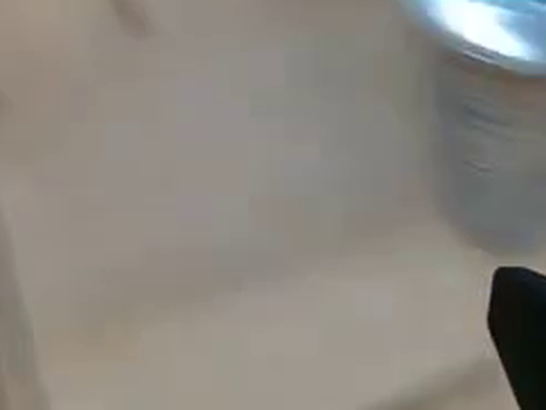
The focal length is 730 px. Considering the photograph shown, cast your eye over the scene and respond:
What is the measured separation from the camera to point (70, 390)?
28.7 cm

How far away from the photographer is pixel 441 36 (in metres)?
0.157

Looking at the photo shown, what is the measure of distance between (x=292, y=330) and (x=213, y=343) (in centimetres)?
3.1

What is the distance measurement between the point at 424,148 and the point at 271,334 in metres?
0.092

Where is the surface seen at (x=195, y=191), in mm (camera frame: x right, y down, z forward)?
(-33, -6, 304)

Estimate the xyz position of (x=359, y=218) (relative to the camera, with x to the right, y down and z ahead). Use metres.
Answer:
(0.032, 0.005, 0.283)

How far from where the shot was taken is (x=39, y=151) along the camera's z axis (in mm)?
328

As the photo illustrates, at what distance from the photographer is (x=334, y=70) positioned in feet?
1.003

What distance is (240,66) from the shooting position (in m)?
0.317

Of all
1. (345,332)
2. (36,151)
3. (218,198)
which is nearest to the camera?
(345,332)

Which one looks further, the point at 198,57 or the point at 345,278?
the point at 198,57

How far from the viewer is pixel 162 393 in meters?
0.279

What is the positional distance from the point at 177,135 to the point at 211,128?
15mm

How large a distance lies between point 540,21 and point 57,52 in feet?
1.008

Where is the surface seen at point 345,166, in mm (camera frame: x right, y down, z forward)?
(28, -15, 291)

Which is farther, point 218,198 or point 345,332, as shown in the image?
point 218,198

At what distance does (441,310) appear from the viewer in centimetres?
26.5

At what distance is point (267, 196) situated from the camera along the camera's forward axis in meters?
0.295

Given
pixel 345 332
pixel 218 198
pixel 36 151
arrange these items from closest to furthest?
pixel 345 332 < pixel 218 198 < pixel 36 151

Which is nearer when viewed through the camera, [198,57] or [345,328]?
[345,328]

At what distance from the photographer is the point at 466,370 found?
259mm

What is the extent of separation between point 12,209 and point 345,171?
15.1 cm

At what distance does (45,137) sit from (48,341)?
0.314 ft
